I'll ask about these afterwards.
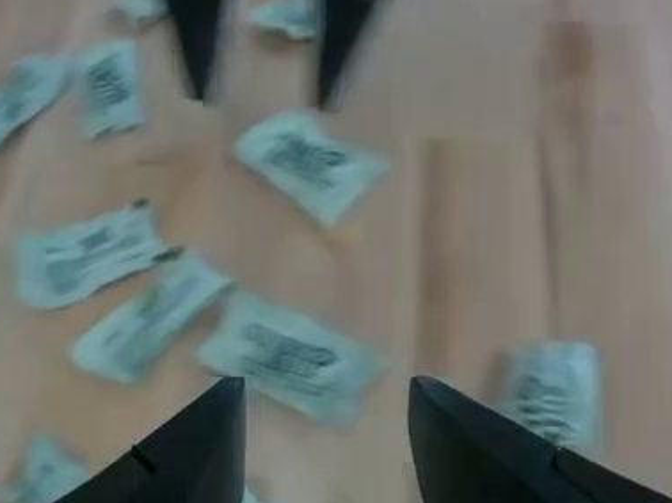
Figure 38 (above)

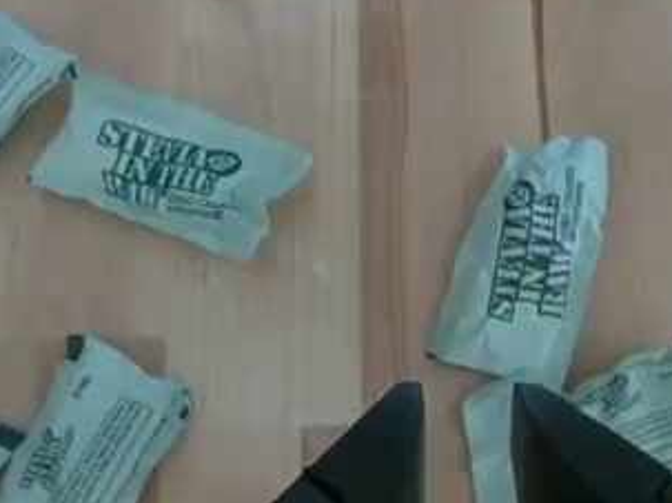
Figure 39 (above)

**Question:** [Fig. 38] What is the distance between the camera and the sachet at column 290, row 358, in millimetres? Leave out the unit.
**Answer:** 194

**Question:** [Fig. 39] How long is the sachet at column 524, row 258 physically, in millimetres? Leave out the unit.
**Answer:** 58

